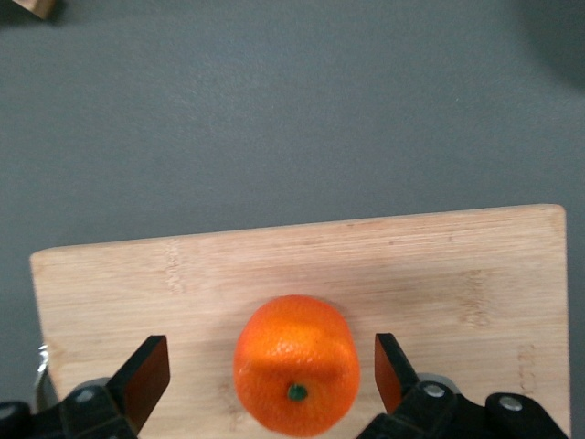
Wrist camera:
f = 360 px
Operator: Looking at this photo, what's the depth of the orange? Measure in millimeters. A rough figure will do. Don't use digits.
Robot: One hundred sixty-nine millimetres
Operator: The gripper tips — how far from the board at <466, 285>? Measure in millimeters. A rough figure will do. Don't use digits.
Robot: One hundred twenty-eight millimetres
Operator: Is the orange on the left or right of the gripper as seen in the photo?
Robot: Right
